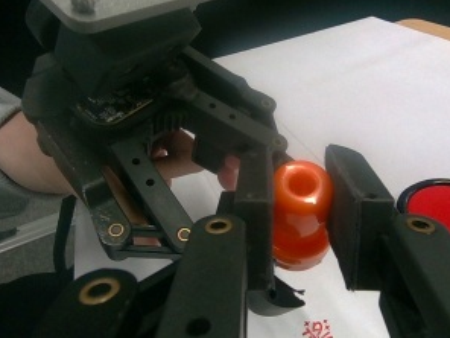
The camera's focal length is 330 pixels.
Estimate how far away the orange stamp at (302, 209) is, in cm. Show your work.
Actual size ≈ 3.3 cm
Opposite edges: (301, 270), (303, 160)
Size in pixels = sqrt((303 - 301)^2 + (270 - 160)^2) = 110 px
Distance = focal length * actual size / size in pixels = 330 * 3.3 / 110 = 9.9 cm
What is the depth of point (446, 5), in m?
1.010
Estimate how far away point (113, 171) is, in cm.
12.8
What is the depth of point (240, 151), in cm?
15.0
